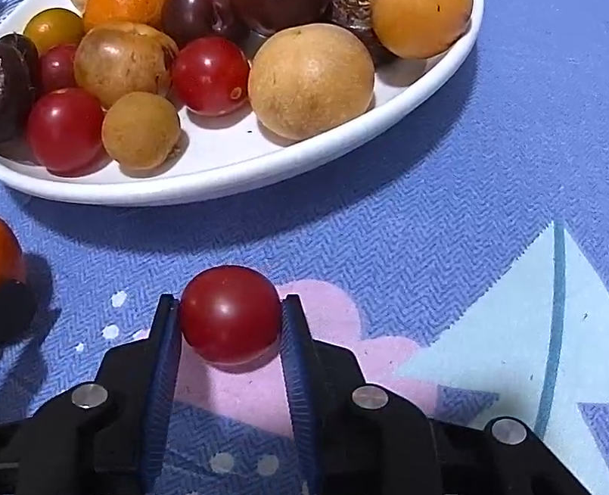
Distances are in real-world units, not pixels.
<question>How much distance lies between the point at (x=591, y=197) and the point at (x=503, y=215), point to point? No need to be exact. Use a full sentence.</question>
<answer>The segment joining the point at (x=591, y=197) and the point at (x=503, y=215) has a length of 4 cm.</answer>
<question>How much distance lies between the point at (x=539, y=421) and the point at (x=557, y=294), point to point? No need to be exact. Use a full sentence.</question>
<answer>The segment joining the point at (x=539, y=421) and the point at (x=557, y=294) has a length of 4 cm.</answer>
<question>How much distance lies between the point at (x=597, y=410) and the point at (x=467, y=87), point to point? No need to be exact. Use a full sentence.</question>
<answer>The segment joining the point at (x=597, y=410) and the point at (x=467, y=87) has a length of 13 cm.</answer>
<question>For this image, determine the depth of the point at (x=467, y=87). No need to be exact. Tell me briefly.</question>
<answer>The point at (x=467, y=87) sits 18 cm from the camera.</answer>
